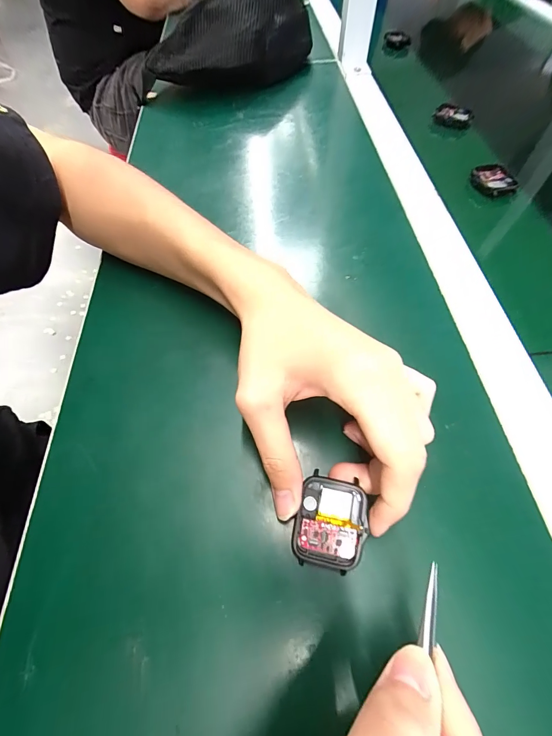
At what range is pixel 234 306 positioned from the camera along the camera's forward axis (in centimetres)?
21.2

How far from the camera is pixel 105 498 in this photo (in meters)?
0.194

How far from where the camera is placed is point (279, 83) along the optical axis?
1.566ft

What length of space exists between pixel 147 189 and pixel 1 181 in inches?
3.76

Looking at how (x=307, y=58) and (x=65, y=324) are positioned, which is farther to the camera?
(x=65, y=324)

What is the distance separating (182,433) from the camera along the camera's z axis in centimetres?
21.3

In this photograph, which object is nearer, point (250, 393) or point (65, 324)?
point (250, 393)

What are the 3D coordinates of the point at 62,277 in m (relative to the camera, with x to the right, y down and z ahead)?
(-0.887, -0.378, 1.341)

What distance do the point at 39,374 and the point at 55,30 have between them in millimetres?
940

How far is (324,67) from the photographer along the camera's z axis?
0.521 metres

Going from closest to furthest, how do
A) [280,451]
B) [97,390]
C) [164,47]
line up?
[280,451]
[97,390]
[164,47]

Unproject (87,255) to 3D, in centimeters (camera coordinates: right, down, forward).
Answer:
(-81.8, -48.8, 140.1)

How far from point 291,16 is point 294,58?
0.160 ft

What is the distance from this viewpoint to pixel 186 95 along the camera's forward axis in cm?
47.4

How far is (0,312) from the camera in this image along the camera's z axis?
1227mm

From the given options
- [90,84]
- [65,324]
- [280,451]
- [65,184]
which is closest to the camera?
[280,451]

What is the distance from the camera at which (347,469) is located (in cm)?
18.9

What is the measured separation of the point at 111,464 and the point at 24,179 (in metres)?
0.218

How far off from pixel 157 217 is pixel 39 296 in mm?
1357

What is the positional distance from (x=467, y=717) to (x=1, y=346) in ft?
4.815

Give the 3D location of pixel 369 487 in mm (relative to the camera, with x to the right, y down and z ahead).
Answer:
(53, 68, 182)

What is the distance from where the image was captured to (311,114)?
42.8 centimetres
